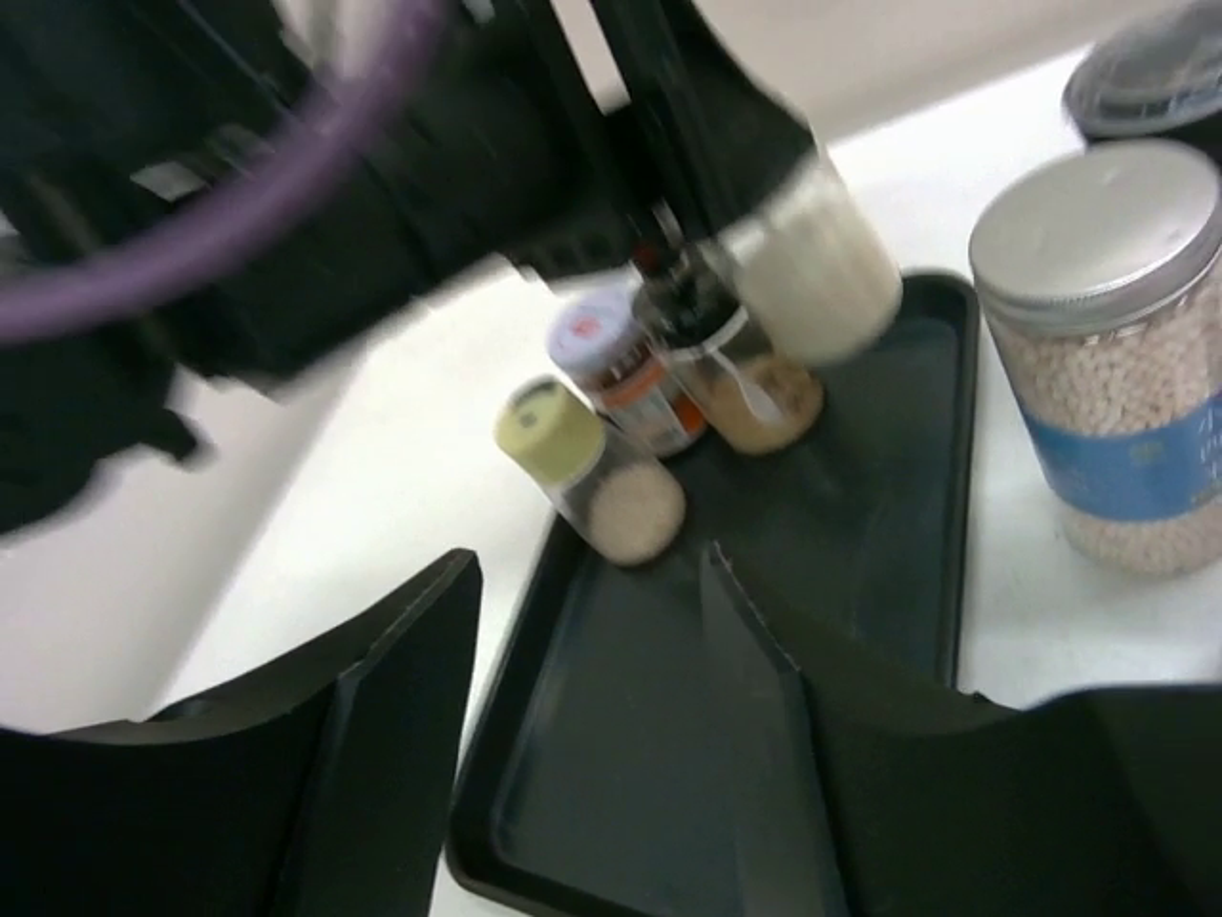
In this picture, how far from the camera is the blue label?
The camera is 23.0 centimeters from the blue label.
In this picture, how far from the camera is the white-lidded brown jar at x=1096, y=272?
The camera is 18.5 centimeters from the white-lidded brown jar at x=1096, y=272.
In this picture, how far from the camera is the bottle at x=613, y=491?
The camera is 39.9 centimeters from the bottle at x=613, y=491.
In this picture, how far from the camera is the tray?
The camera is 35.7 centimeters from the tray.
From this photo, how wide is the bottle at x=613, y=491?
My estimate is 5.2 centimeters.
